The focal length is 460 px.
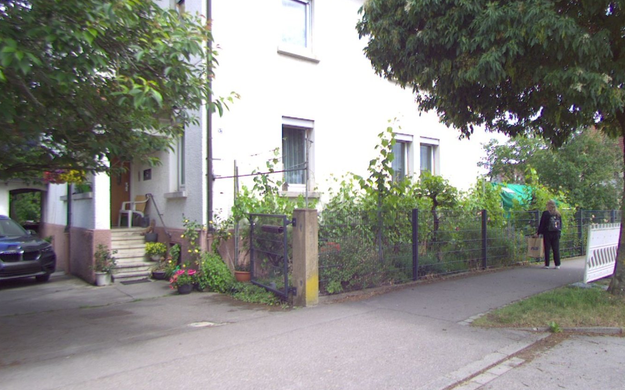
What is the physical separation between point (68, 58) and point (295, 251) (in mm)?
4083

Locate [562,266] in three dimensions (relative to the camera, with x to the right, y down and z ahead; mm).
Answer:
(5764, 1586, 10483)

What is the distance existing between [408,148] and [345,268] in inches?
291

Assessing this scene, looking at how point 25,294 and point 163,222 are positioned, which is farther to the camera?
point 163,222

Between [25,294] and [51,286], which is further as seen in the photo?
[51,286]

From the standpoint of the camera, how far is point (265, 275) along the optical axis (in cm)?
855

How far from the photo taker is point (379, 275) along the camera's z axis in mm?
8240

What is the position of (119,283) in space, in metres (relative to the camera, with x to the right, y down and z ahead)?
(-4.15, 1.84, 10.04)

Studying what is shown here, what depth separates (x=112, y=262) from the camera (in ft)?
35.0

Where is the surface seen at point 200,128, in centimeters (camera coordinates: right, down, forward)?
(-233, -133, 973)

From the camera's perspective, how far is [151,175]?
12188 millimetres

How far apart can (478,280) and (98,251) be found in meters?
7.91

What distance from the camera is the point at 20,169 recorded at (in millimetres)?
6557

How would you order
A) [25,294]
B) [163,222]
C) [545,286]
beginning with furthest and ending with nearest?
1. [163,222]
2. [25,294]
3. [545,286]

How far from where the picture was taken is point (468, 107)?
318 inches

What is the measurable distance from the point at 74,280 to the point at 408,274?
25.3 feet

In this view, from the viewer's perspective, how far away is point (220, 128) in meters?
9.84

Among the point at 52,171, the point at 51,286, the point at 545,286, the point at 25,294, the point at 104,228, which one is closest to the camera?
the point at 52,171

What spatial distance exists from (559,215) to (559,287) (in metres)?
5.74

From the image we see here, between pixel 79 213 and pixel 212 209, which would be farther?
pixel 79 213

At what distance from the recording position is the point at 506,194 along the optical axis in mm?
18498

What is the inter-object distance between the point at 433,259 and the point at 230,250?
4.38 meters

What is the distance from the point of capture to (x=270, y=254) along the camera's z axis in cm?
881
